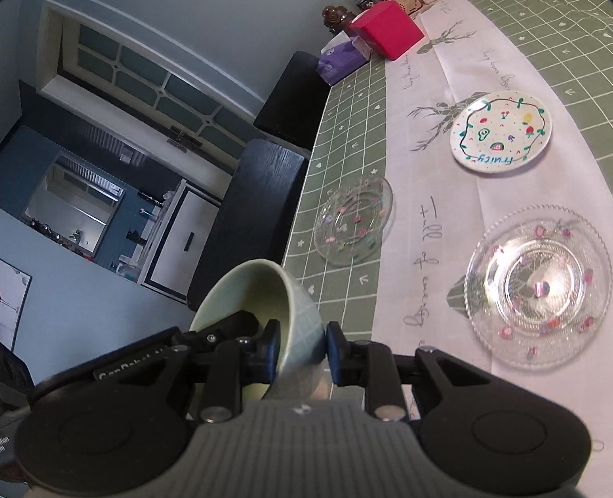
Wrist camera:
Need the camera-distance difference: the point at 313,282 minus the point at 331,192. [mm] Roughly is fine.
-75 mm.

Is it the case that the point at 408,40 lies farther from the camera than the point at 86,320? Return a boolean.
False

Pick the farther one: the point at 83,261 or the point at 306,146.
The point at 83,261.

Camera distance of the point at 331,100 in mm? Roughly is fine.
723 mm.

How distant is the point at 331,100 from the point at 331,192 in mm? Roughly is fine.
361 mm.

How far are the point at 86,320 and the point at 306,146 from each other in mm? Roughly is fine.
1391 mm.

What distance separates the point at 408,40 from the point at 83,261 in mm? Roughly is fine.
1700 mm.

